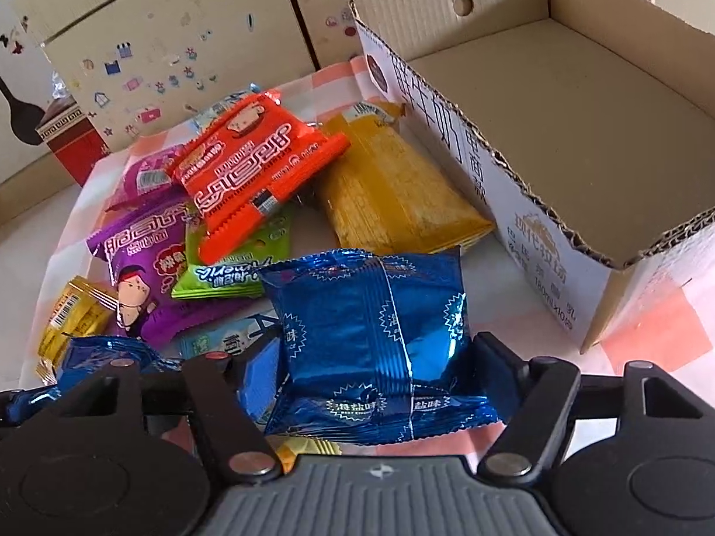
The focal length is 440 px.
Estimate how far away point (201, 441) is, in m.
0.063
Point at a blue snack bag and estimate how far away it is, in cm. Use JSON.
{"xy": [375, 357], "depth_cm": 12.1}
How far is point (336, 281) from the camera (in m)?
0.132
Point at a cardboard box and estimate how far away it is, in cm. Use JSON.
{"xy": [608, 131], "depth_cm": 24.5}
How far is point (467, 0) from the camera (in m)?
0.324
